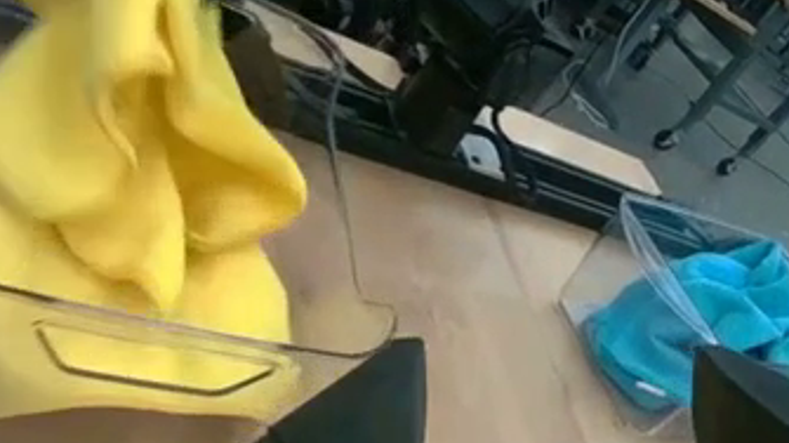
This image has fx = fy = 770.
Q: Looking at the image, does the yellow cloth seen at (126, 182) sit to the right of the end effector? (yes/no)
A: No
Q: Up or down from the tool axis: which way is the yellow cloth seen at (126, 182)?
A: down
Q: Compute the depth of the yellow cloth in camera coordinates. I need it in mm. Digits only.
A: 275
